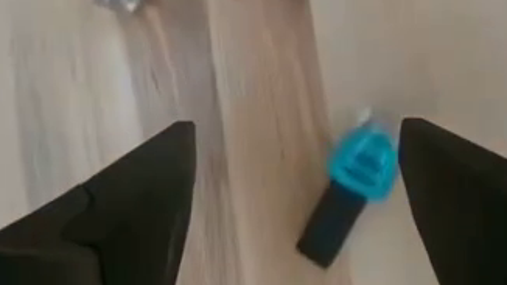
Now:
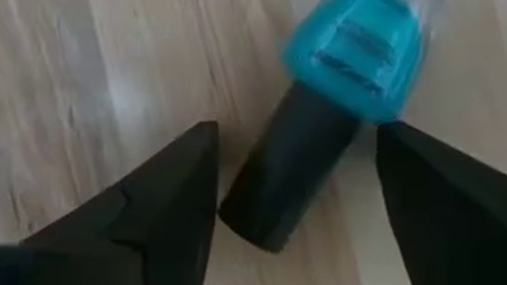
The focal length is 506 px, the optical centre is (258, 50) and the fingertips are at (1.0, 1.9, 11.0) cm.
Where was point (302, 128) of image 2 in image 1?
[336, 205]
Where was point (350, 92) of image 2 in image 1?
[360, 189]
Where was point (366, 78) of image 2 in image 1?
[369, 179]
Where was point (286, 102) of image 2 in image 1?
[327, 190]
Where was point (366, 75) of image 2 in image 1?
[369, 177]
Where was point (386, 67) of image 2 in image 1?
[379, 174]
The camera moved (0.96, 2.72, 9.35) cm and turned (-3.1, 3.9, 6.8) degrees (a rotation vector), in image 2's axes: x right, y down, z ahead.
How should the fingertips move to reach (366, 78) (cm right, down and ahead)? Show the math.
In image 1: (369, 179)
Lens distortion: small
With the camera's turn undone = (369, 179) rotated by (3.1, -3.9, -6.8) degrees = (345, 137)
Shift in y = 137 - 78 = 59 px
Pixels from centre = 137 - 50 = 87 px
Depth = (focal length * move down - pixels from centre * move ahead) / shift = (506 * 2.72 - 87 * 9.35) / 59 = (1376.32 - 813.45) / 59 = 562.87 / 59 = 9.5 cm
Right of the camera = (x - centre x) * depth / focal length = (366 - 258) * 9.5 / 506 = 2.0 cm
Down from the camera = (y - centre y) * depth / focal length = (78 - 50) * 9.5 / 506 = 0.5 cm
Offset = (right, down, depth) - fingertips = (2.0, 0.5, 9.5) - (1.0, 1.9, 11.0) = (1.0, -1.4, -1.5) cm
Between the fingers? maybe
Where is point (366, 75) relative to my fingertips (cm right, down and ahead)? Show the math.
In image 1: (369, 177)
Lens distortion: small
With the camera's turn undone = (369, 177) rotated by (3.1, -3.9, -6.8) degrees = (345, 135)
Shift in y = 135 - 75 = 60 px
Pixels from centre = 135 - 50 = 85 px
Depth = (focal length * move down - pixels from centre * move ahead) / shift = (506 * 2.72 - 85 * 9.35) / 60 = (1376.32 - 794.75) / 60 = 581.57 / 60 = 9.7 cm
Right of the camera = (x - centre x) * depth / focal length = (366 - 258) * 9.7 / 506 = 2.1 cm
Down from the camera = (y - centre y) * depth / focal length = (75 - 50) * 9.7 / 506 = 0.5 cm
Offset = (right, down, depth) - fingertips = (2.1, 0.5, 9.7) - (1.0, 1.9, 11.0) = (1.1, -1.4, -1.3) cm
Between the fingers? maybe
